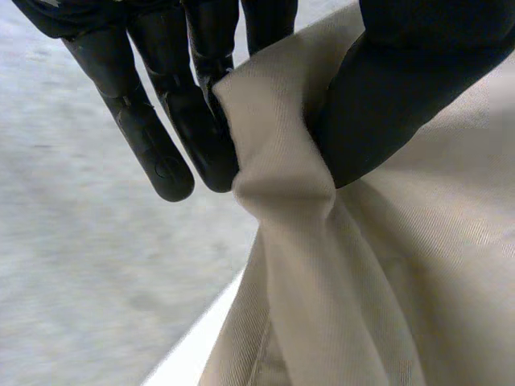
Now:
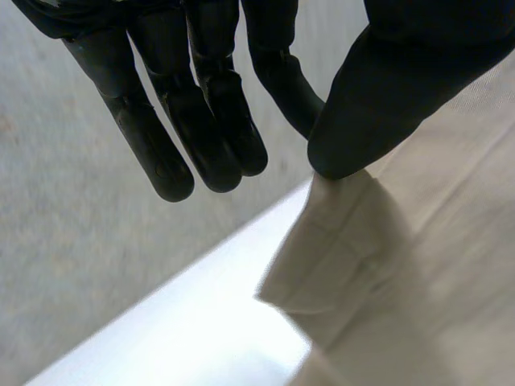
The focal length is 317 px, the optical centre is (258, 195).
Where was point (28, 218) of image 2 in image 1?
out of view
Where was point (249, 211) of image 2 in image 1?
[187, 315]
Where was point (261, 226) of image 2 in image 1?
[203, 332]
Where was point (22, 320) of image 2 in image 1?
out of view
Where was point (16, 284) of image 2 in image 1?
out of view
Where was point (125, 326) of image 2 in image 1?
out of view
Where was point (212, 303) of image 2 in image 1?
out of view
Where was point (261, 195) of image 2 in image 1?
[199, 290]
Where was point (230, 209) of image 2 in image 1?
[161, 319]
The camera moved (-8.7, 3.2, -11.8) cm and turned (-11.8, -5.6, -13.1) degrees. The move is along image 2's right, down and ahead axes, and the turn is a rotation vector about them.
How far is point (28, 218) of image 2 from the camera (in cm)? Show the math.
In image 1: out of view, so can't triangulate
Depth by eye ≈ 55.5 cm
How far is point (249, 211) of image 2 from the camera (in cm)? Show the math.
In image 1: (187, 315)
Lens distortion: small
Without the rotation = (187, 315) rotated by (11.8, 5.6, 13.1) degrees = (205, 230)
Shift in x = 205 - 249 = -44 px
Pixels from centre = 205 - 258 = -53 px
Depth = (focal length * move right - pixels from centre * move ahead) / shift = (317 * (-8.7) - (-53) * (-11.8)) / (-44) = (-2757.9 - 625.4) / (-44) = -3383.3 / (-44) = 76.9 cm
